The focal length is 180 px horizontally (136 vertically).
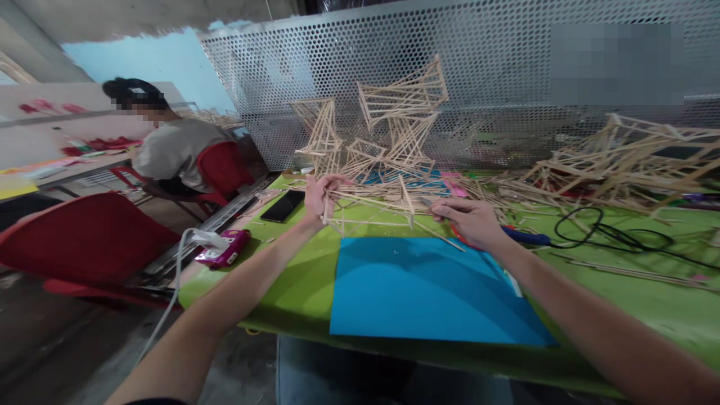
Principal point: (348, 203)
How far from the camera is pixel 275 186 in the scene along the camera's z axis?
63.8 centimetres

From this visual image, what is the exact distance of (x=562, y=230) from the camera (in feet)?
1.326

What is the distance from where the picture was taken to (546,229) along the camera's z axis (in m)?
0.396

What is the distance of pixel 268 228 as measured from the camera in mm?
459

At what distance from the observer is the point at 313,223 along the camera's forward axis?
1.034 feet

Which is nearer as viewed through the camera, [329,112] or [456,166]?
[329,112]

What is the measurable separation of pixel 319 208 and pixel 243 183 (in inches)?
63.26

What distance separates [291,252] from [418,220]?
0.306m

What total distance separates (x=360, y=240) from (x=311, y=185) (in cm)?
20.4

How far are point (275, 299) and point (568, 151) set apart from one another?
875 mm

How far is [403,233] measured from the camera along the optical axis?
413 mm

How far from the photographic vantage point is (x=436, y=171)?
656mm

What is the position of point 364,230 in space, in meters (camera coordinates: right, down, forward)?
(0.039, 0.087, 0.424)

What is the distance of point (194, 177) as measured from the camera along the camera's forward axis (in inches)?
47.05

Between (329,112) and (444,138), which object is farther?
(444,138)

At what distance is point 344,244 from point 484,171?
614mm

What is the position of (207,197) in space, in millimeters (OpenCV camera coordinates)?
(-1073, -59, 1353)

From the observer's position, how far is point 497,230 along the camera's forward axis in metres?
0.275

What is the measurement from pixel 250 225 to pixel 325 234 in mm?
209

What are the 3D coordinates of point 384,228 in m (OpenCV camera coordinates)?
(0.089, 0.080, 0.426)
